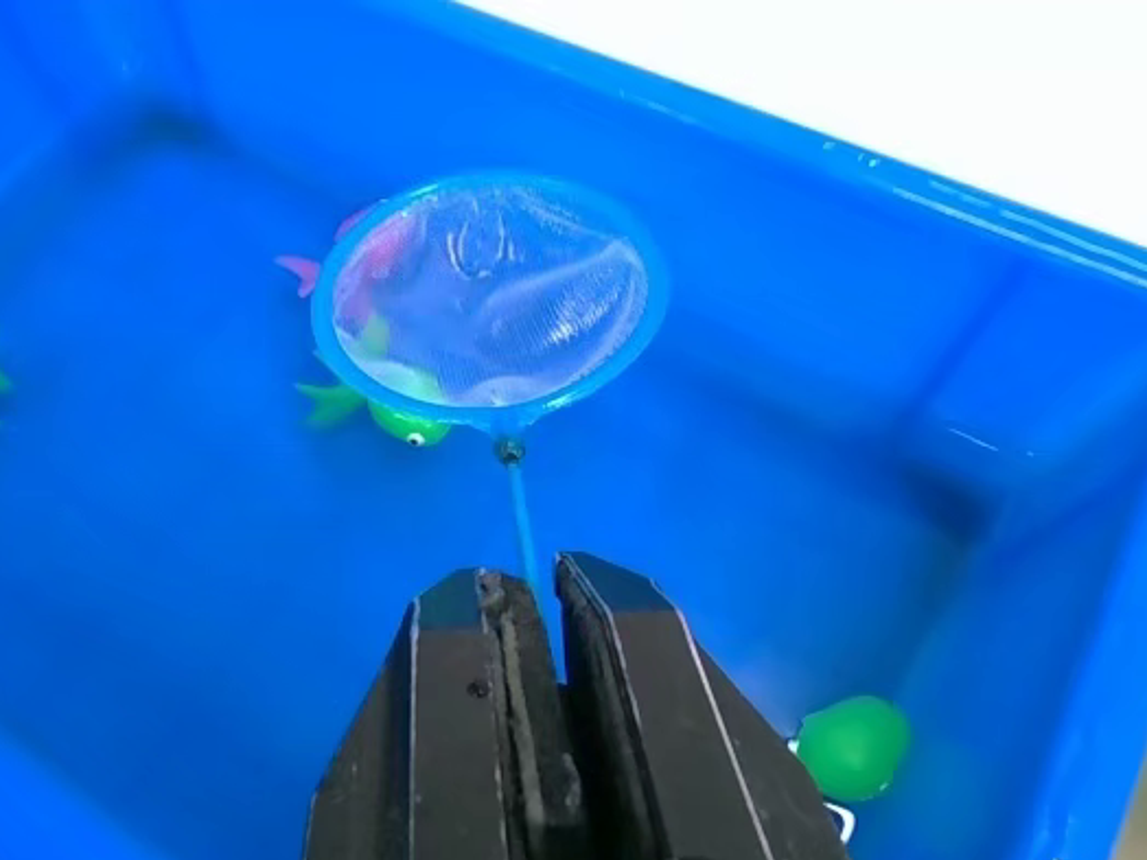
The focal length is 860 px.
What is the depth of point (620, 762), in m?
0.06
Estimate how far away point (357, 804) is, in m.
0.06
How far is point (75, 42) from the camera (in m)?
0.25
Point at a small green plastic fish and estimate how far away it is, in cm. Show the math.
Location: (854, 742)
Opposite edges: (836, 705), (880, 793)
Apparent span = √((880 - 836)² + (793 - 705)²) = 98 px
True span ≈ 1.8 cm
Distance = focal length · true span / apparent span = 860 · 1.8 / 98 = 15.8 cm
